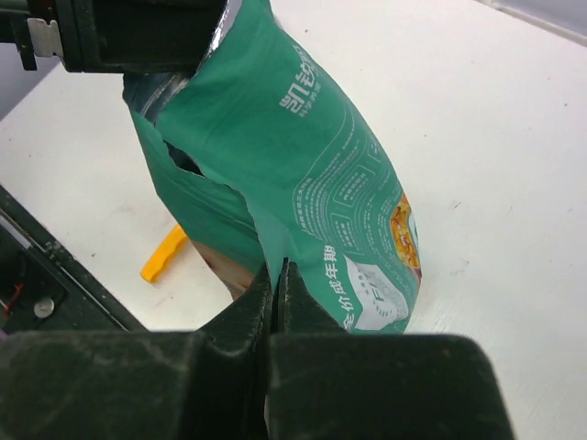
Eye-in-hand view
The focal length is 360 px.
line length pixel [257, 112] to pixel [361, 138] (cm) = 9.1
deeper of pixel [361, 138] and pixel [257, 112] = pixel [361, 138]
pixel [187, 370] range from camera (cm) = 3.7
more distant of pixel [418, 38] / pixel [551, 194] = pixel [418, 38]
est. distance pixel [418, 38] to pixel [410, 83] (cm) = 8.6
